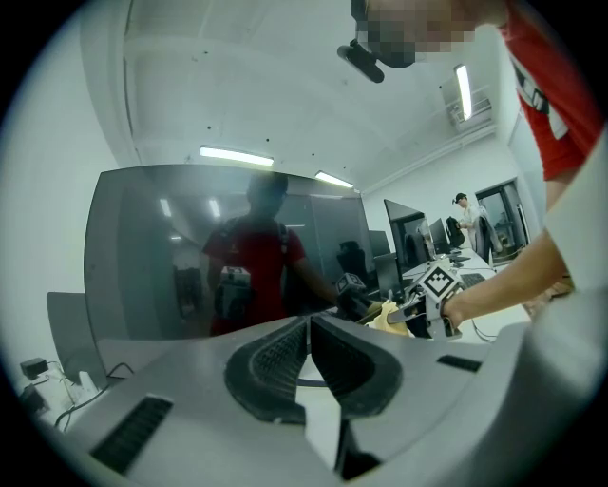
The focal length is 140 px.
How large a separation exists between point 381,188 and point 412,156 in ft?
4.018

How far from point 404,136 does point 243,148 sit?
3.592 meters

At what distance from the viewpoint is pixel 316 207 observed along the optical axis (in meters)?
0.323

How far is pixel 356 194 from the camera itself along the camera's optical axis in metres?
0.399

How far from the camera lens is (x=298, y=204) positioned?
301 mm

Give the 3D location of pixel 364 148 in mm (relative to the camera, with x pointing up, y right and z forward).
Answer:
(2251, 1413, 2922)

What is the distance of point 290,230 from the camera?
29.0 centimetres

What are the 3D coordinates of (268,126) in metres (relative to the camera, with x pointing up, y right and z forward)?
(2.084, -0.656, 2.091)

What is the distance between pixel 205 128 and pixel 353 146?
3.025 meters

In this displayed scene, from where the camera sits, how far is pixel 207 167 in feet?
0.692

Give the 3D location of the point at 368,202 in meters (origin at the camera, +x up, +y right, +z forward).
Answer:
(1.241, 1.914, 4.064)

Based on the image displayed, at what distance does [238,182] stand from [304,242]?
17.6 cm

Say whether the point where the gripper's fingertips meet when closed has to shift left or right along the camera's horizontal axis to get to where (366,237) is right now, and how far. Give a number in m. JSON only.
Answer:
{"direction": "right", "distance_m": 0.170}

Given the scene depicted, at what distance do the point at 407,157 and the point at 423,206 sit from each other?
53.59 inches

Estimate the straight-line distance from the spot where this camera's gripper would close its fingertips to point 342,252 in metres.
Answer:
0.256

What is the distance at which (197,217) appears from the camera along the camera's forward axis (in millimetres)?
207

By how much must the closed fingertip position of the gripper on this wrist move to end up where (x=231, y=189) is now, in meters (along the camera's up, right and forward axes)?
(0.150, -0.142, 0.124)

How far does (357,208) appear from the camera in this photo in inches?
15.45

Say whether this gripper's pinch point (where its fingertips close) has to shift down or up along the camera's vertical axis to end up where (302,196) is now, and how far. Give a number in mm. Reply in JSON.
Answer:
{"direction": "up", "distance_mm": 156}

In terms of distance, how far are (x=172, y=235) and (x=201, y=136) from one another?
2.972 meters

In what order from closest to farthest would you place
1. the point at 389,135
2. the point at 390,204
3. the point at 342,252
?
1. the point at 342,252
2. the point at 390,204
3. the point at 389,135

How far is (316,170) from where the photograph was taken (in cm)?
349.1

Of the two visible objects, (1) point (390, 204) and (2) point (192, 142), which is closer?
(1) point (390, 204)

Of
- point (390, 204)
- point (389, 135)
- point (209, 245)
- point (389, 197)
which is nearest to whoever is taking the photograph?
point (209, 245)

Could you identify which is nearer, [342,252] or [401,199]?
[342,252]

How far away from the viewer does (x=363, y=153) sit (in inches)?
121.27

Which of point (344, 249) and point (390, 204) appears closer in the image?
point (344, 249)
